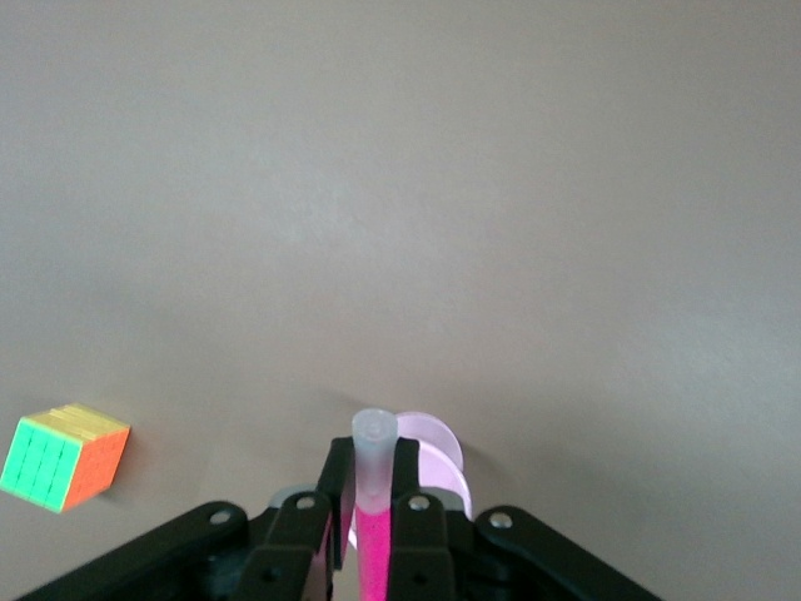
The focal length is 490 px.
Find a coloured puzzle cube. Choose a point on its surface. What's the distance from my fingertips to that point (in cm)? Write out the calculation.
Where the fingertips would meet: pixel (373, 489), depth ≈ 16.4 cm
Coloured puzzle cube: pixel (64, 455), depth ≈ 38.9 cm
Ahead = object depth - fingertip depth = 38.9 - 16.4 = 22.5 cm
Right of the fingertips ≈ -26.5 cm
Down from the fingertips ≈ 5.9 cm
Distance = √(ahead² + right² + down²) = √(22.5² + (-26.5)² + 5.9²) = 35.3 cm
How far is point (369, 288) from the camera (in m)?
0.426
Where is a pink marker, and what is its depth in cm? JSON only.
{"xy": [373, 526], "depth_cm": 16.9}
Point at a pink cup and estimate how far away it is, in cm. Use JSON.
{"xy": [437, 452], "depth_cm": 32.3}
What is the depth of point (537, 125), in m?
0.412
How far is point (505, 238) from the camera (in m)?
0.415
